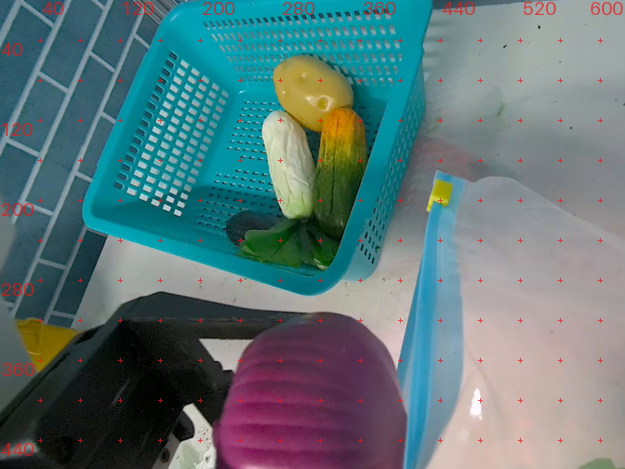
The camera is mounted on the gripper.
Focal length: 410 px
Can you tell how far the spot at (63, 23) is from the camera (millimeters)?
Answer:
Approximately 671mm.
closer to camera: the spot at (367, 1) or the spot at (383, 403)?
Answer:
The spot at (383, 403).
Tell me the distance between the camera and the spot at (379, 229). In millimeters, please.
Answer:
Approximately 378mm.
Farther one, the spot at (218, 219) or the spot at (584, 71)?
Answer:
The spot at (218, 219).
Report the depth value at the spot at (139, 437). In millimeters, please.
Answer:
Approximately 154mm.
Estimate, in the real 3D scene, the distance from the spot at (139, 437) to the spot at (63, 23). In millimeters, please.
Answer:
Approximately 666mm.
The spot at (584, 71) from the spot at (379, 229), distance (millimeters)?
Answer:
Approximately 236mm.
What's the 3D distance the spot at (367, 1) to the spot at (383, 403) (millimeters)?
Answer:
Approximately 373mm.
